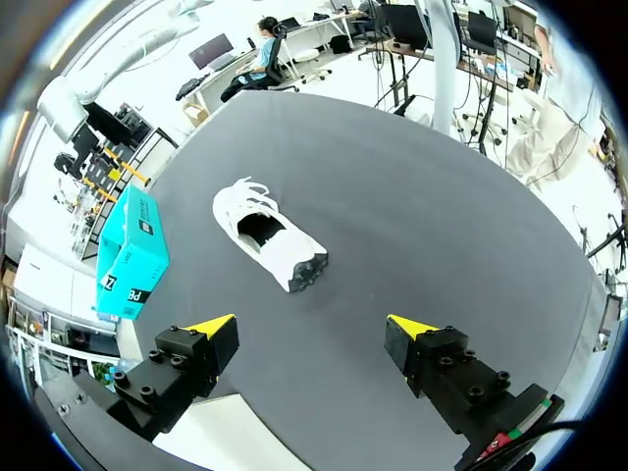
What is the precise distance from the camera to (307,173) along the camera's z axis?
425mm

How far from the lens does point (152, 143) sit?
83.78 inches

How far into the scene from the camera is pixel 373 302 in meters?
0.286

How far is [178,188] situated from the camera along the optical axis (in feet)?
2.049

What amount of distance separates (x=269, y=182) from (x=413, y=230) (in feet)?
1.056

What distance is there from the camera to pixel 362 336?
0.272m

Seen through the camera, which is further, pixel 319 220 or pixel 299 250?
pixel 319 220

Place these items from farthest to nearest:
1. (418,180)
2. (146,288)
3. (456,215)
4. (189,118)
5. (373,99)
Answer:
1. (189,118)
2. (373,99)
3. (146,288)
4. (418,180)
5. (456,215)

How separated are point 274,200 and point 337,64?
3172mm

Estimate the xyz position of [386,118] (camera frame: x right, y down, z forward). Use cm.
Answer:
(18.1, -30.0, 42.2)

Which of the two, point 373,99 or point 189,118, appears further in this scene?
point 189,118

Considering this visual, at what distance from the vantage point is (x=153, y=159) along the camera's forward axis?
7.468 ft

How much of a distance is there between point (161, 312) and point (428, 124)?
1.505m

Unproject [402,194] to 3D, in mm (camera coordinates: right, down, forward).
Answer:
(160, -80, 335)

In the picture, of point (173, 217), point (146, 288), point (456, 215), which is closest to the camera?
point (456, 215)

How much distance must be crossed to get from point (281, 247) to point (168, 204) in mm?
607

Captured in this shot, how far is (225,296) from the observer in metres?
0.374

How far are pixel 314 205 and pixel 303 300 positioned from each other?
0.175 meters

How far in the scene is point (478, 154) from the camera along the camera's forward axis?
310 mm

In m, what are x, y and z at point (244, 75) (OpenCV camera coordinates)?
(-0.680, -1.667, 1.513)

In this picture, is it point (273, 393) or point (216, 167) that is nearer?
point (273, 393)

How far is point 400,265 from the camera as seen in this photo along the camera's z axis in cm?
29.3

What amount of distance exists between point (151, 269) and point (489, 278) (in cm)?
74.6
